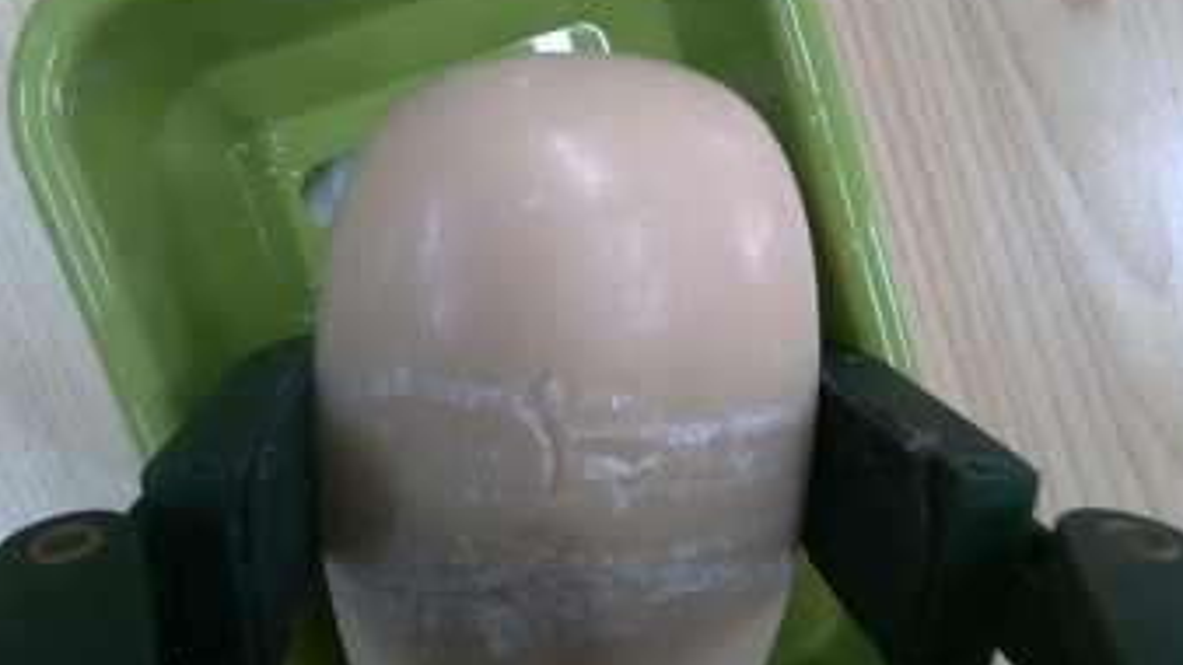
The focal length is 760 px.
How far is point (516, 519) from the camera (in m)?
0.074
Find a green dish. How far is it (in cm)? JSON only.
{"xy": [218, 61], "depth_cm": 9.7}
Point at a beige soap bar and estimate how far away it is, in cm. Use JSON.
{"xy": [568, 362], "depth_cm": 7.1}
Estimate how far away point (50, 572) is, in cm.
6.1
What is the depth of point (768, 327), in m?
0.075
